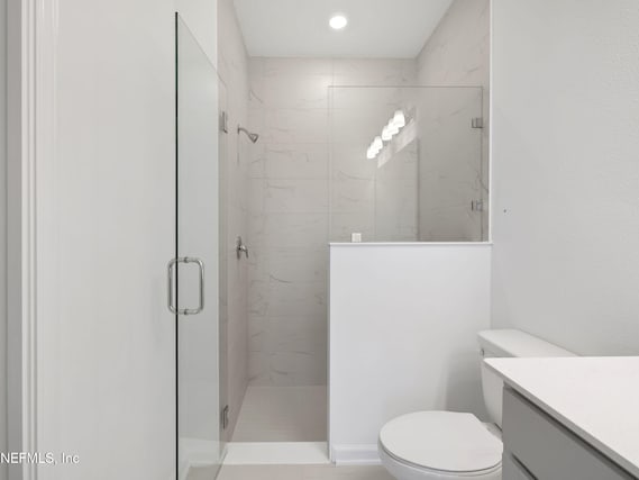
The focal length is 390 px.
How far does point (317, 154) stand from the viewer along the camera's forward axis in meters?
2.45

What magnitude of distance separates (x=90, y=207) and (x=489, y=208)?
1829 mm

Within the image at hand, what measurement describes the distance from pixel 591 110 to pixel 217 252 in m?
1.62

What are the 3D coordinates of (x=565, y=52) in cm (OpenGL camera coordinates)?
(92, 70, -146)

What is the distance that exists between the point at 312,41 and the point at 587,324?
2.57 meters

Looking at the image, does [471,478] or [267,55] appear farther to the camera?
[267,55]

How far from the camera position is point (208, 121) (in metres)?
1.78

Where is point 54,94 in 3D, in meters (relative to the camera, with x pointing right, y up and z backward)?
(-0.54, 0.30, -0.79)

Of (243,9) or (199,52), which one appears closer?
(199,52)

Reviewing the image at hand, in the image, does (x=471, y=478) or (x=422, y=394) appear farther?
(x=422, y=394)

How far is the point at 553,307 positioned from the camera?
155 cm

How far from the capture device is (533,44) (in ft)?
5.47

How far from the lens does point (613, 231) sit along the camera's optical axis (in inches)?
48.9

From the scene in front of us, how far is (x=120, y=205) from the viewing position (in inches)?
43.3

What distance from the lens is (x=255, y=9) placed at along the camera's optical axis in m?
2.55

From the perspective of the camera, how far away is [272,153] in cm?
297

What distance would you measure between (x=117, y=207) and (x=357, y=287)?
1277 mm

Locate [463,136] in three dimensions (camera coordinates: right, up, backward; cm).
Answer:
(79, 57, -214)

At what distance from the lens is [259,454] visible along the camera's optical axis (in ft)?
6.98

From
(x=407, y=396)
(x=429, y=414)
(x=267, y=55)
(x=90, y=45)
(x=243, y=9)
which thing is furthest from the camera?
(x=267, y=55)

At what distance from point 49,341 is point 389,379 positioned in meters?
1.65

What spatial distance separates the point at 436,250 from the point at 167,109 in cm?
144

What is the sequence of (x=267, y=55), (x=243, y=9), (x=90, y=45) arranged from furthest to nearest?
1. (x=267, y=55)
2. (x=243, y=9)
3. (x=90, y=45)
